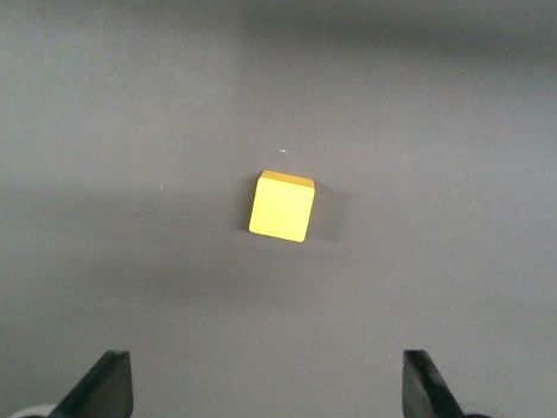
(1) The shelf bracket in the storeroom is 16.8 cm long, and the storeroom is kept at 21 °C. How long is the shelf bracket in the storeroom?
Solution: 16.8 cm
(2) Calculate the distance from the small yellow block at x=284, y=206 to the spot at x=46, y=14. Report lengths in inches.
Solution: 11.2 in
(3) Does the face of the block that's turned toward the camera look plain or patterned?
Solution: It looks plain, with no visible pattern.
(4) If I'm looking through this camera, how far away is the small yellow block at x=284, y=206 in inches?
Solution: 15.8 in
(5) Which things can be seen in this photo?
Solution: A yellow block on a grey surface and two dark gripper fingers are in view.
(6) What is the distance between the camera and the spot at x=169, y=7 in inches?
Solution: 16.6 in
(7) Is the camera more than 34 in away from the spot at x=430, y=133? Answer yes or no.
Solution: no
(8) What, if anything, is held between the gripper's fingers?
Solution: The gripper isn't holding anything.
